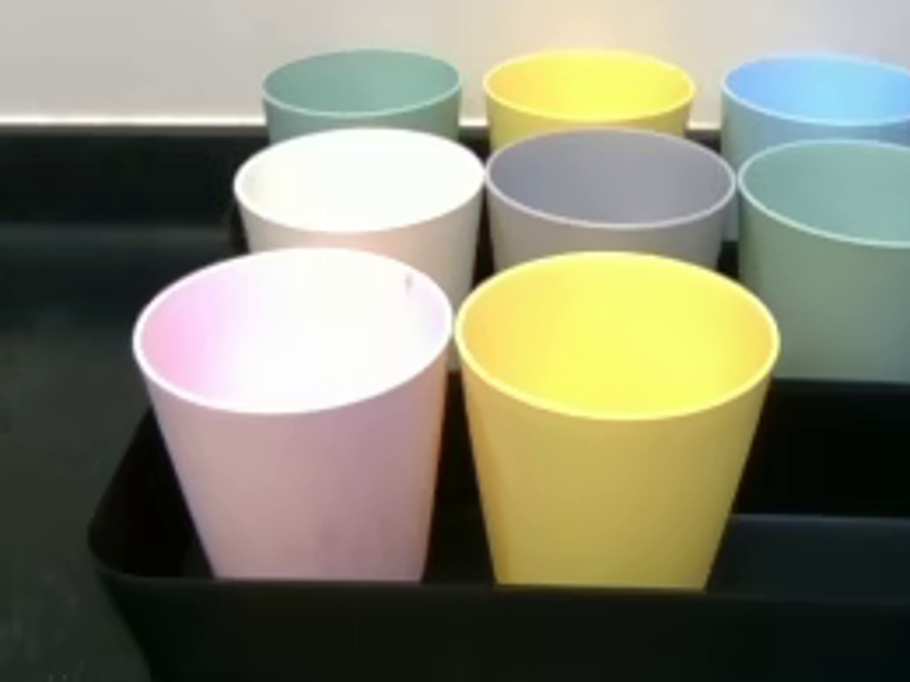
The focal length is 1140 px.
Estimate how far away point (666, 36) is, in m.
0.473
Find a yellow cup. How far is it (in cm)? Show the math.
Location: (614, 341)
Edge pixels: (617, 253), (617, 582)
Apparent size = 582 - 253 = 329 px
Physical size ~ 8.8 cm
Depth = focal length * physical size / apparent size = 1140 * 8.8 / 329 = 30.5 cm
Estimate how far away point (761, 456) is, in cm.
33.7
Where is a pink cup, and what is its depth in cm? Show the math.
Location: (295, 337)
Edge pixels: (292, 250), (292, 575)
Apparent size = 575 - 250 = 325 px
Physical size ~ 8.5 cm
Depth = focal length * physical size / apparent size = 1140 * 8.5 / 325 = 29.8 cm
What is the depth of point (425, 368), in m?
0.261
